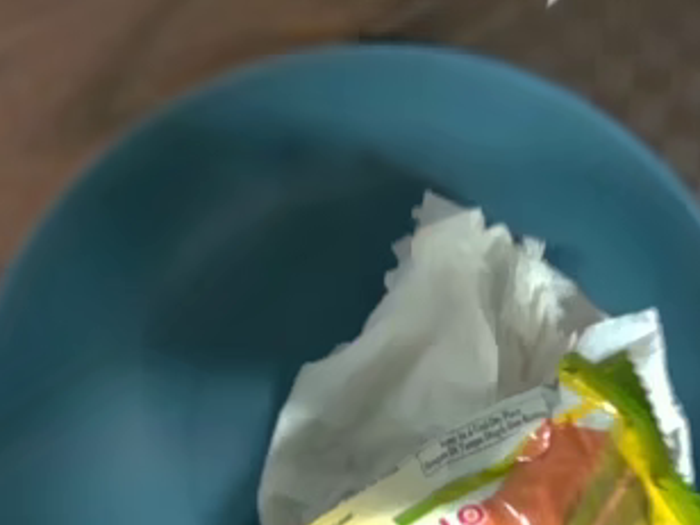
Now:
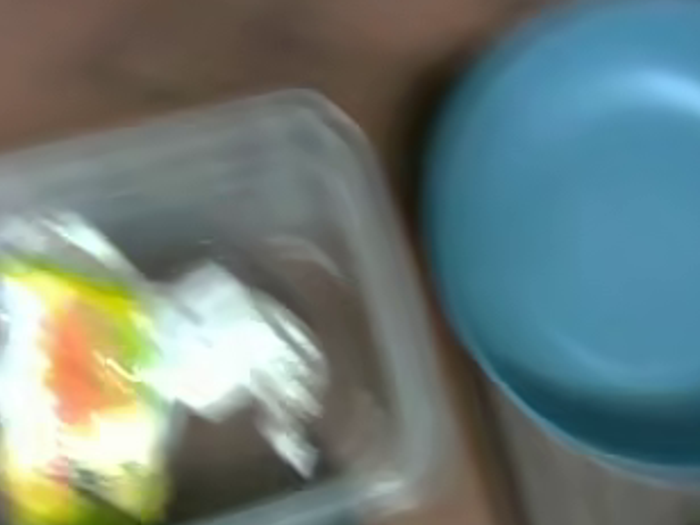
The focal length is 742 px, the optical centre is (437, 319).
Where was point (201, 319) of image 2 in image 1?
out of view
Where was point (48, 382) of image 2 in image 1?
out of view
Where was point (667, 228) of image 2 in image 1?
hidden
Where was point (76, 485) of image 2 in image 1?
out of view
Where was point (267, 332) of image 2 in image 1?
out of view
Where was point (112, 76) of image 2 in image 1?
out of view
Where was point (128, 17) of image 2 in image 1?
out of view
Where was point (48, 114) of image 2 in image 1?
out of view
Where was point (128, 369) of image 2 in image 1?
out of view
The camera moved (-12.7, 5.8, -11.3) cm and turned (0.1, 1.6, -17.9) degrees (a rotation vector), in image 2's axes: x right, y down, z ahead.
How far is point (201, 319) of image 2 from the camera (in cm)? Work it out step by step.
Same point in image 1: out of view, so can't triangulate
Depth ~ 26.7 cm
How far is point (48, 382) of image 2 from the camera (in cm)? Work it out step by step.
Same point in image 1: out of view, so can't triangulate
Depth ~ 25.5 cm
